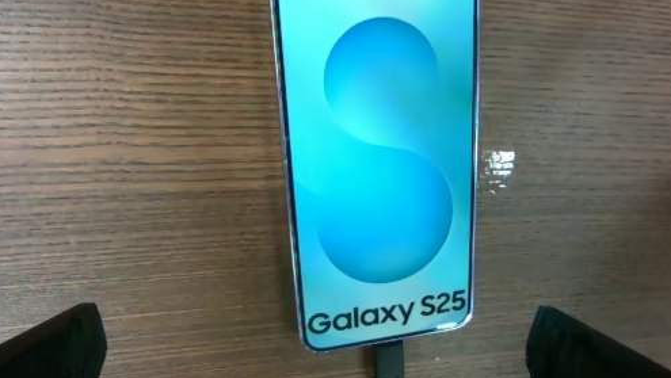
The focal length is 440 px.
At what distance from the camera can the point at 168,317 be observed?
160mm

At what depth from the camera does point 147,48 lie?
0.445ft

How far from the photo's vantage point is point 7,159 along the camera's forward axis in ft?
0.439

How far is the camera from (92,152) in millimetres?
140

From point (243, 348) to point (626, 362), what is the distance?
0.133 m

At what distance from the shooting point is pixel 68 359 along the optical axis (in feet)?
0.268

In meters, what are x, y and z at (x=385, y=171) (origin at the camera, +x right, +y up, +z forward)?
(0.018, 0.006, 0.156)

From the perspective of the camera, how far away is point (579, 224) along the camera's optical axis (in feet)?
0.638

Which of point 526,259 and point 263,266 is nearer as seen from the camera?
point 263,266

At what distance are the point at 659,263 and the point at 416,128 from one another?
0.149 metres

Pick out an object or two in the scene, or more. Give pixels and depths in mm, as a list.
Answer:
- small connector (389, 373): 185 mm
- phone (377, 132): 152 mm

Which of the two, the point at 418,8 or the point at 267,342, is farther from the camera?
the point at 267,342

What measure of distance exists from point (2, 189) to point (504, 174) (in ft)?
0.589

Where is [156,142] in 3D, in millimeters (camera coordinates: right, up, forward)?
(-59, 15, 143)

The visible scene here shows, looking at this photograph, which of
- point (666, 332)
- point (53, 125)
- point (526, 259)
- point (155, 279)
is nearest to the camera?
point (53, 125)

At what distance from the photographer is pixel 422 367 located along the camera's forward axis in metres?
0.193

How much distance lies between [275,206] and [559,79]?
0.399 feet

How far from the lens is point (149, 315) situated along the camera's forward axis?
158 mm
